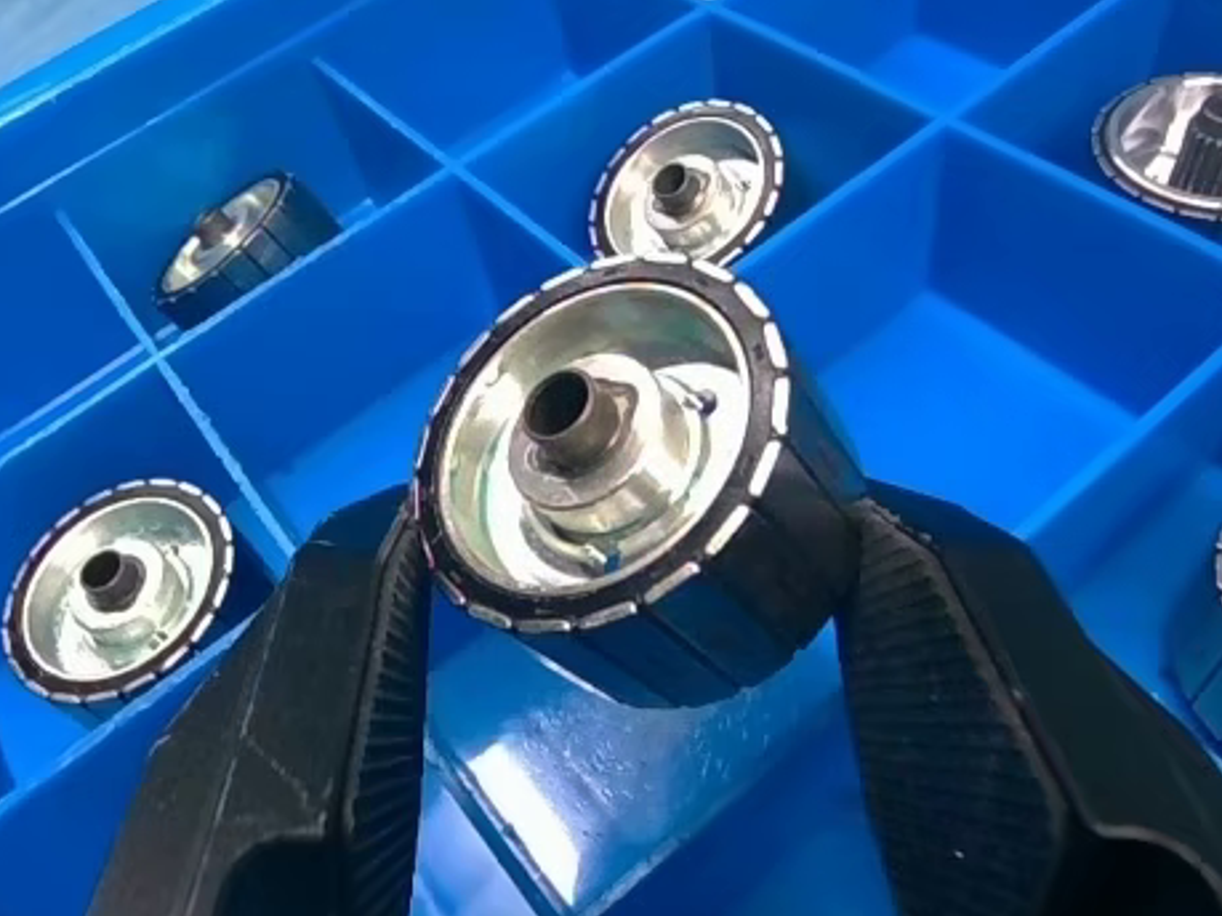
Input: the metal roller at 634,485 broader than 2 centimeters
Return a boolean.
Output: true
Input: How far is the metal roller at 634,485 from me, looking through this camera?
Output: 8.0 centimeters
